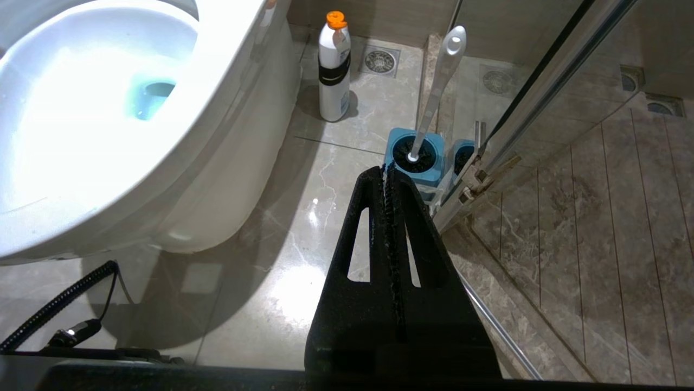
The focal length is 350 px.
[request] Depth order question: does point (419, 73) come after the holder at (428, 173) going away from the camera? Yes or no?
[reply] yes
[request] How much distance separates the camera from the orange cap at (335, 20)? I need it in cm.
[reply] roughly 60.6 cm
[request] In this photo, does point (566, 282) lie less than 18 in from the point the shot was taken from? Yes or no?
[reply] no
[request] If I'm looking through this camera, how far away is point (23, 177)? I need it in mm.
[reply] roughly 437 mm
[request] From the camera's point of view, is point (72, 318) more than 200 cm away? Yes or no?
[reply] no
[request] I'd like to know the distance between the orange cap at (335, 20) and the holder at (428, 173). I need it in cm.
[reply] roughly 31.0 cm
